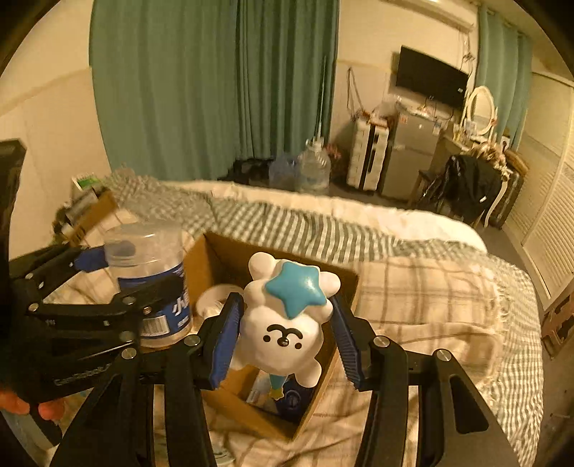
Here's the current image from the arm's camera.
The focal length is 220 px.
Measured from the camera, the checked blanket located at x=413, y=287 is 0.3m away.
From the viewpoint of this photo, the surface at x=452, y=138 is 1.4m away.
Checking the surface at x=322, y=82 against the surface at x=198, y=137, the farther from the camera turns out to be the surface at x=322, y=82.
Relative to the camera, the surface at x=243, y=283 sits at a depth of 0.4m.
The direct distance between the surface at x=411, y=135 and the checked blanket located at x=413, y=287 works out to 1.7m.
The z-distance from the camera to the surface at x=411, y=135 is 1.4m.
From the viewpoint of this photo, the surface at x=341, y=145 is 2.0m away.
